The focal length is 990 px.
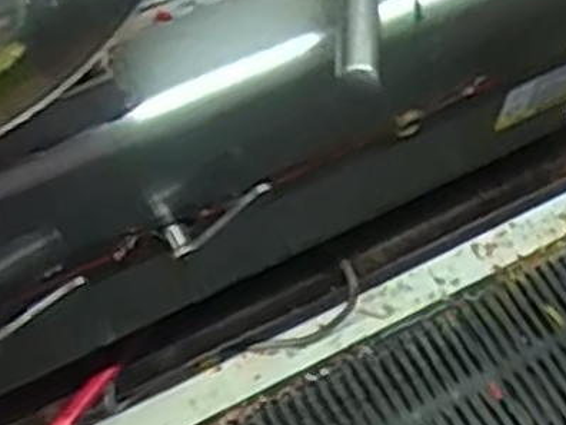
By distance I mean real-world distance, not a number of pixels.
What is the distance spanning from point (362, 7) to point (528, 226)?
0.962 m

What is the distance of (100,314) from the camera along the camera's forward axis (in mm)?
1050

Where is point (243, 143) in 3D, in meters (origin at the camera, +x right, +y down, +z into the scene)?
(-0.035, -0.061, 0.904)

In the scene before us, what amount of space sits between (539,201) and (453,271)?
8.07 inches

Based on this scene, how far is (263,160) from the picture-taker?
920mm

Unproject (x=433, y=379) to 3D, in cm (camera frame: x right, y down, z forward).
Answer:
(23.3, 25.9, 151.6)

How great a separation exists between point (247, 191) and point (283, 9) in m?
0.191

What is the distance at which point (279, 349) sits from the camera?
151.2cm

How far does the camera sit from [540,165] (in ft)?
4.827

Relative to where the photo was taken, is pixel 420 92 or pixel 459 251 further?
pixel 459 251

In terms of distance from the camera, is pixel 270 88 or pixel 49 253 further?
pixel 49 253

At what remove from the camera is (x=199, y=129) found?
87.2 cm

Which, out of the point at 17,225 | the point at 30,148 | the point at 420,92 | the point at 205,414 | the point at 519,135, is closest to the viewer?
the point at 30,148

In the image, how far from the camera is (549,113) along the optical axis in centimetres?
124.0

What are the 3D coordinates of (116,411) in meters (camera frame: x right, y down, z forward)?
(-0.245, 0.293, 1.471)

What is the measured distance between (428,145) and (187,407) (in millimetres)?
604

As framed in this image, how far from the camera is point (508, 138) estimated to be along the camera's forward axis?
1225 mm

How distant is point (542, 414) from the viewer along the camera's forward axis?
1.487m

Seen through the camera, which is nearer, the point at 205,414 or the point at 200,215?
the point at 200,215

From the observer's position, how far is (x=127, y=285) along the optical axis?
3.310 feet

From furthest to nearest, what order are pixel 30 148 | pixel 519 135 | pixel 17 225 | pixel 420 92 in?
1. pixel 519 135
2. pixel 420 92
3. pixel 17 225
4. pixel 30 148

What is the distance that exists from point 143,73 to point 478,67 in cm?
37.3

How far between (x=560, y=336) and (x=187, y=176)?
0.851 m
